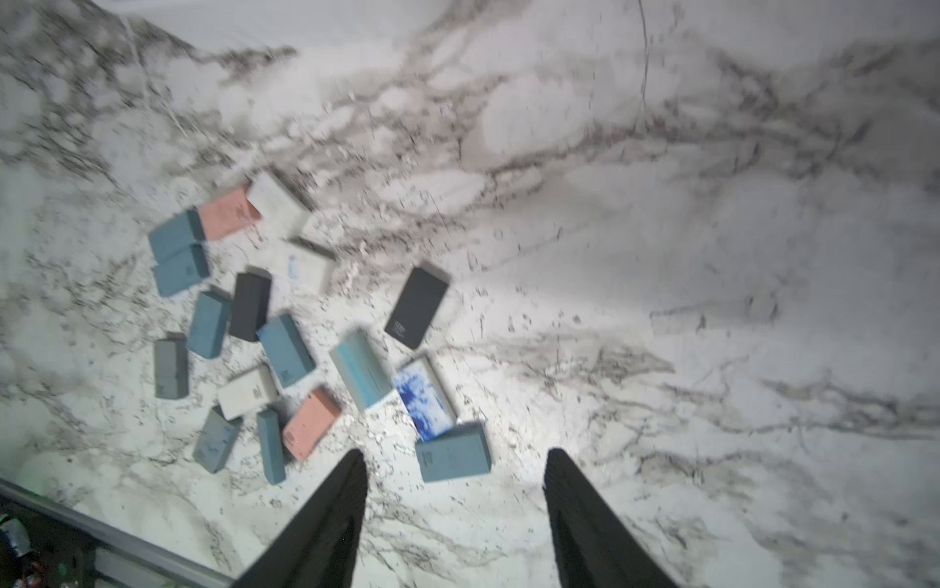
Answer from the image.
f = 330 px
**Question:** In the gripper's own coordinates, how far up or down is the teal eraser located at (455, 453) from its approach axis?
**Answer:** down 9.3 centimeters

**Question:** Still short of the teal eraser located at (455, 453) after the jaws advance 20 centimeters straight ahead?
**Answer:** no

